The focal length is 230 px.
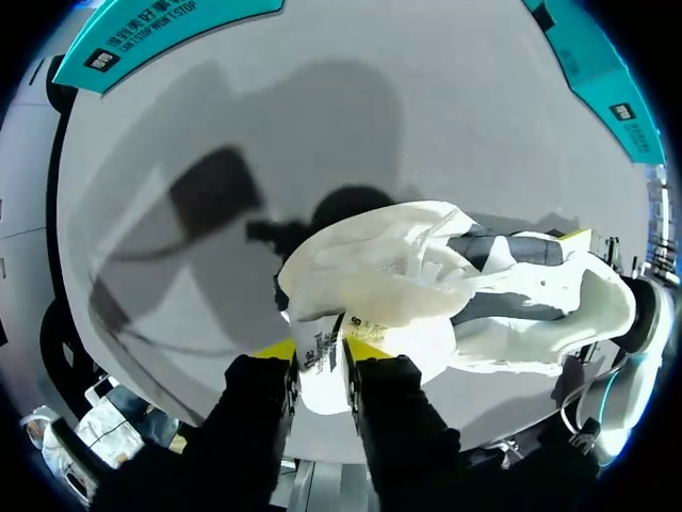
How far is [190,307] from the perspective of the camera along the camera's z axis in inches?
8.01

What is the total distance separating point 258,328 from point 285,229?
0.322ft

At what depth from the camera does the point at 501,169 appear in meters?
0.15

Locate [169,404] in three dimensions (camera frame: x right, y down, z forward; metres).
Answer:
(-0.297, 0.271, 0.259)

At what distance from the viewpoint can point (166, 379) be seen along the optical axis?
240 mm

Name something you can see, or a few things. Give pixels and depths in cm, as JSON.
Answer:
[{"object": "raised shoe tongue", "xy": [320, 362], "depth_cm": 9.9}]

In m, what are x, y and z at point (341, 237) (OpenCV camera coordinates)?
(0.005, -0.012, 0.150)

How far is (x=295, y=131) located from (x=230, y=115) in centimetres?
6.8

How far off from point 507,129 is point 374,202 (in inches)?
6.25

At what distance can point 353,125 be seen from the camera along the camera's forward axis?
15.7 cm

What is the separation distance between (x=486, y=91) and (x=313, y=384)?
27.4 centimetres

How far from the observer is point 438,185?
161mm

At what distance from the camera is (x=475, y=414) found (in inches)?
8.32

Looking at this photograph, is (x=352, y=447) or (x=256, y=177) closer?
(x=256, y=177)

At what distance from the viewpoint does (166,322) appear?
213 mm

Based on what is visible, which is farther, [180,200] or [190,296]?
[190,296]

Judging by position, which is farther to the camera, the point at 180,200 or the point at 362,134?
the point at 180,200

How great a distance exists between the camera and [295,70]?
148 mm
